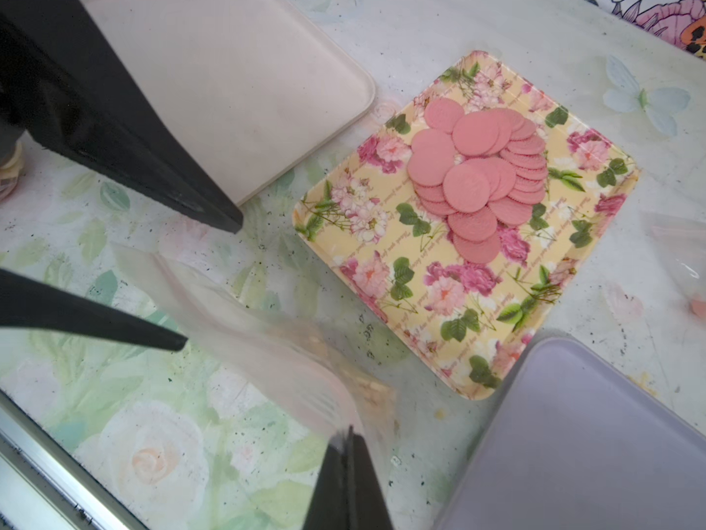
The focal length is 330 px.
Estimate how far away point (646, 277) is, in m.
0.31
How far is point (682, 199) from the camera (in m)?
0.34
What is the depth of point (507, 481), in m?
0.24
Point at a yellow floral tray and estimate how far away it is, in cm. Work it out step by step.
Location: (464, 312)
Edges: (382, 129), (561, 291)
Size in the image = sqrt((561 - 382)**2 + (291 - 129)**2) = 241 px
Physical size ~ 21.5 cm
Distance = focal length * physical size / size in the image = 330 * 21.5 / 241 = 29.4 cm
